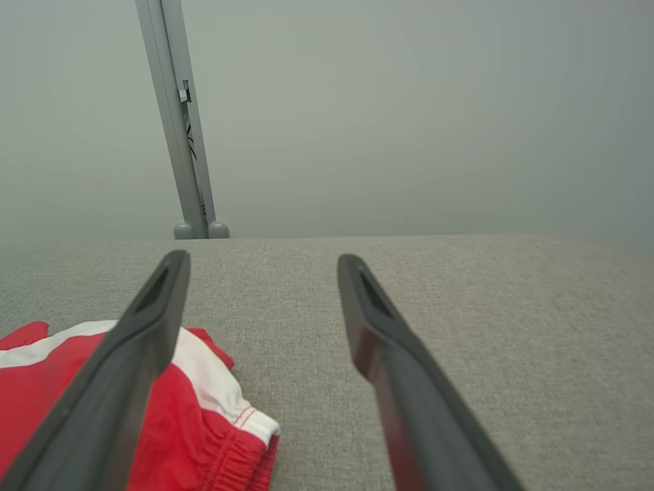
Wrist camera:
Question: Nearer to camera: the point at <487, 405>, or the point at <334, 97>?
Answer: The point at <487, 405>.

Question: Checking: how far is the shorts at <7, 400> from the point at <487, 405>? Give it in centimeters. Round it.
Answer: 28 centimeters.

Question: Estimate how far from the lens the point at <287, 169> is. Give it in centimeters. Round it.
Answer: 65 centimeters.

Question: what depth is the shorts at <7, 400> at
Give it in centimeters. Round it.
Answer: 18 centimeters.

